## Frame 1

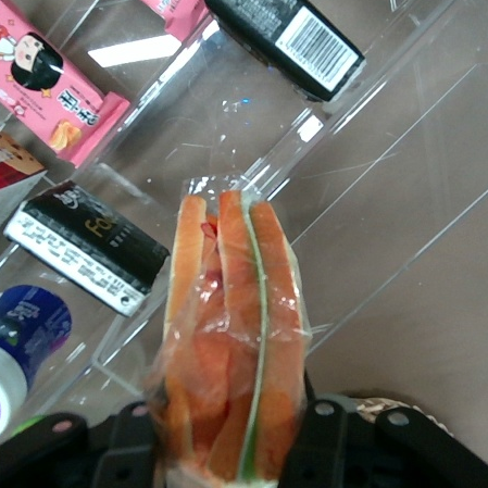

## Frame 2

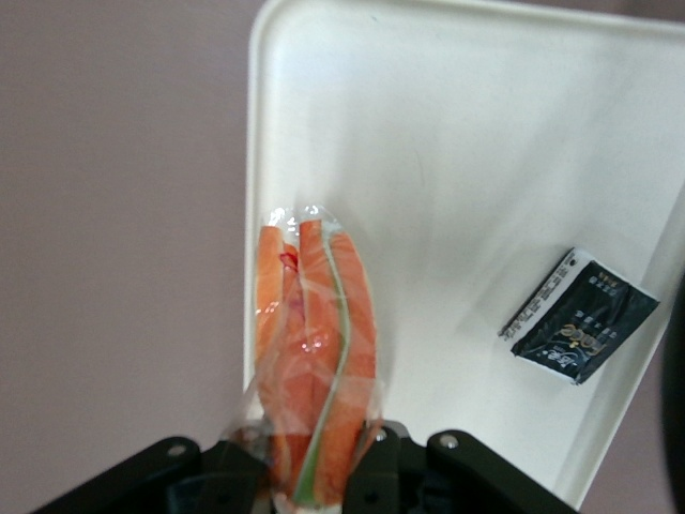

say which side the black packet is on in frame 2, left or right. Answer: Right.
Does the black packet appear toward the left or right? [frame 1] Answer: Left.
